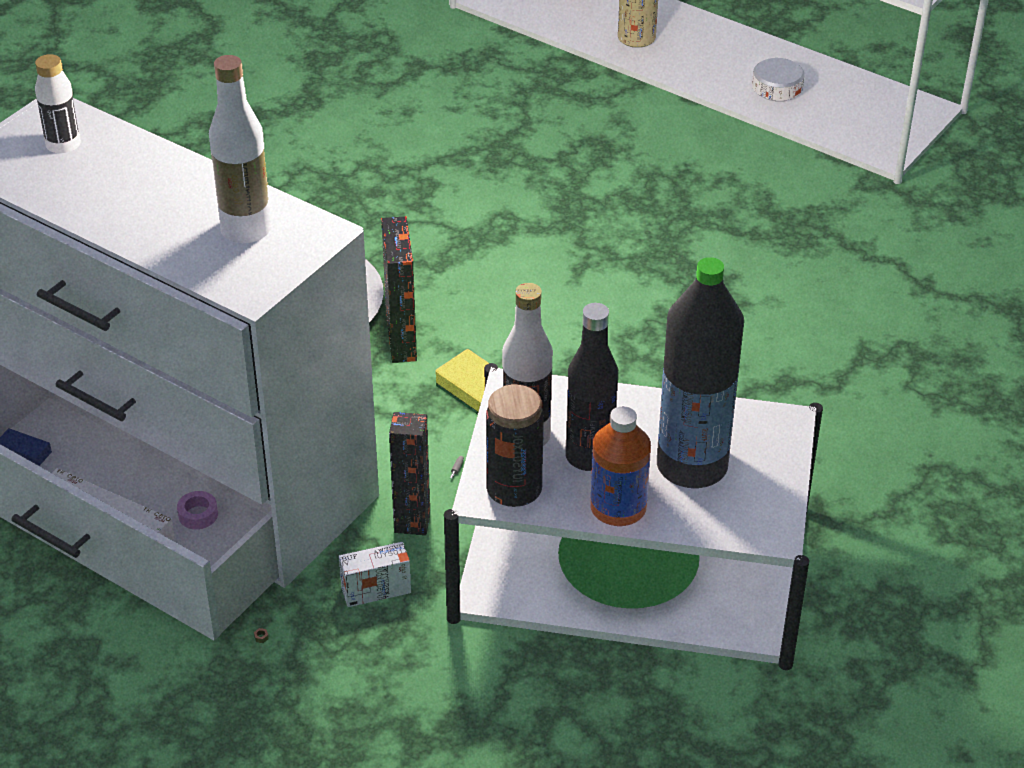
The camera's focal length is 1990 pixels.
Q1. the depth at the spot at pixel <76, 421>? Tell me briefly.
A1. Around 2.74 meters.

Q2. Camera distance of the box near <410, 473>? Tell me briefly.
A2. About 2.52 meters from the camera.

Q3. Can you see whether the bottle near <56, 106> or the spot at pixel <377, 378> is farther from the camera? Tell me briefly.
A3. That's the spot at pixel <377, 378>.

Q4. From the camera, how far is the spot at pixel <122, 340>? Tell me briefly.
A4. It's about 2.39 meters away.

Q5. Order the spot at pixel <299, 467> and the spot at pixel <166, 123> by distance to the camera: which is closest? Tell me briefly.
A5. The closer one is the spot at pixel <299, 467>.

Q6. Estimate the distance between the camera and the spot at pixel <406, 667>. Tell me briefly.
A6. Approximately 2.44 meters.

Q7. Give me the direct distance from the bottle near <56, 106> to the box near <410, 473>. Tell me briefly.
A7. Somewhere around 0.63 meters.

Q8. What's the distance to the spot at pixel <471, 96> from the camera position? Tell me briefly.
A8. 3.33 meters from the camera.

